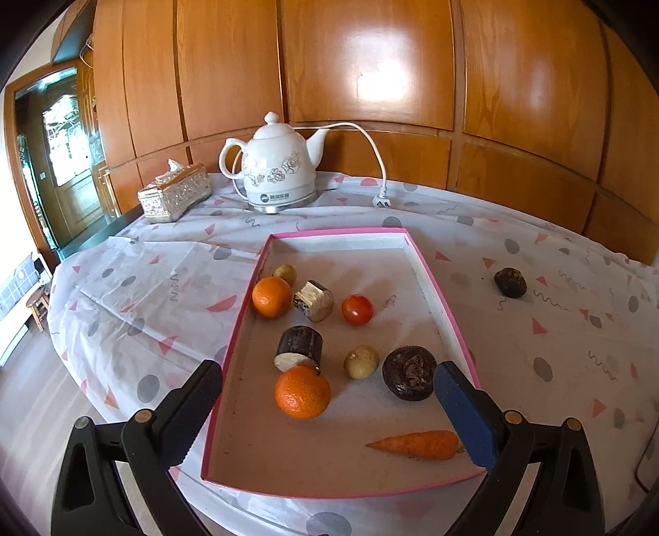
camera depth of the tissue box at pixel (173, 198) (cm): 48.6
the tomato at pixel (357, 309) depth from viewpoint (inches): 8.9
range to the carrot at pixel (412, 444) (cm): 13.6
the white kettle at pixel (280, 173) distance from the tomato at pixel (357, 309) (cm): 31.9
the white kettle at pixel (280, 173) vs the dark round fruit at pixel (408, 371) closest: dark round fruit
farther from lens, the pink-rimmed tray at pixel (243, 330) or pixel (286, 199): pixel (286, 199)
